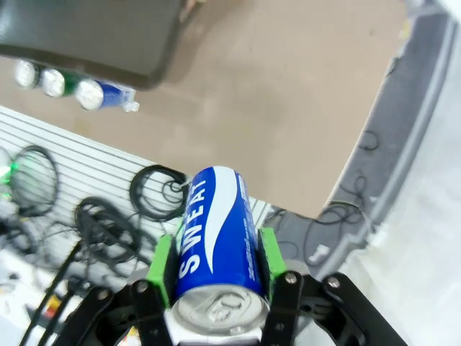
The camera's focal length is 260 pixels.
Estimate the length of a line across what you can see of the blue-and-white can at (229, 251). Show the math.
Actual size ≈ 4.0 cm
Opposite edges: (181, 246), (256, 255)
Size in pixels = √((256 − 181)² + (255 − 246)²) = 76 px
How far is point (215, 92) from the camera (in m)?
0.504
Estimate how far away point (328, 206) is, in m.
1.631
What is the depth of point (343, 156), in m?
0.561
